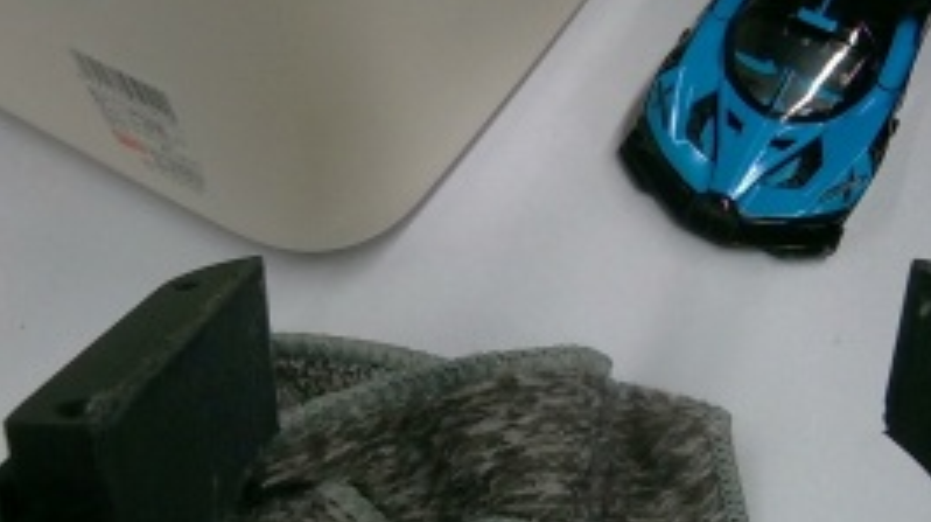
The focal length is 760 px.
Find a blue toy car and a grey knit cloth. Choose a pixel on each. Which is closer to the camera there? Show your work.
Blue toy car: pixel (754, 148), depth ≈ 21.0 cm
Grey knit cloth: pixel (491, 516), depth ≈ 13.7 cm
Compare the depths: 13.7 < 21.0
Answer: grey knit cloth
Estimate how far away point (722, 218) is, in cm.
20.7
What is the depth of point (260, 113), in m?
0.143
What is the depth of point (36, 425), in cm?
6.0
